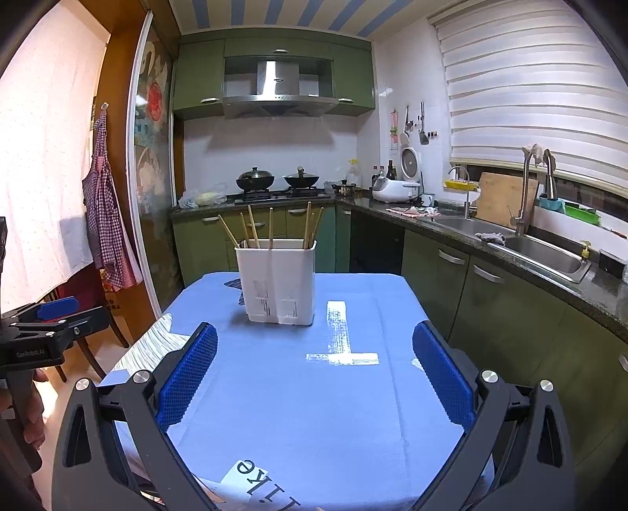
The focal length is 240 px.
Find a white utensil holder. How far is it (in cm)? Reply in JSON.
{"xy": [278, 277], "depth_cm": 42.7}
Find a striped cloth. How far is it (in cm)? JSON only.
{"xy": [105, 235], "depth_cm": 90.7}
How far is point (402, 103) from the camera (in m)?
1.596
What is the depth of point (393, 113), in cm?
174.6
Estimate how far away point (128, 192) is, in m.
0.930
